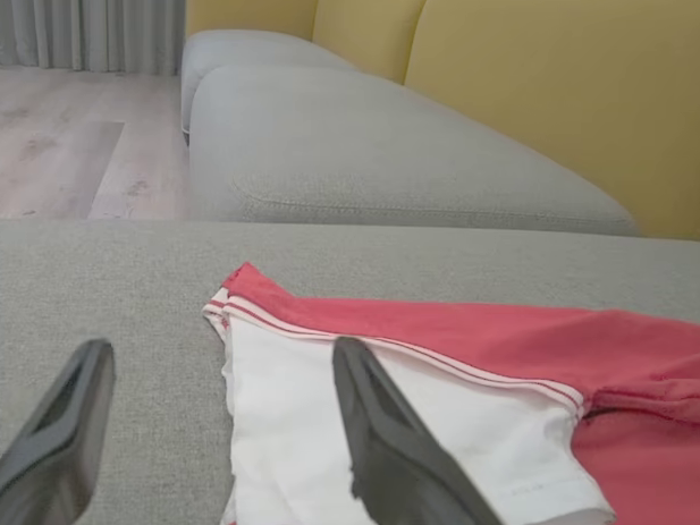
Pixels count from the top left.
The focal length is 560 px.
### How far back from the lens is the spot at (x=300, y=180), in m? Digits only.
0.691

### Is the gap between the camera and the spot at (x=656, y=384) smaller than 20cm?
nope

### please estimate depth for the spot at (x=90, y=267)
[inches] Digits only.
13.3

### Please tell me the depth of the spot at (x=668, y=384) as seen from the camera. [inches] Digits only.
11.4

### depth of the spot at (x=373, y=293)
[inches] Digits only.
14.2

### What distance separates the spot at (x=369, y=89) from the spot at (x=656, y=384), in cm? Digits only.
111.8

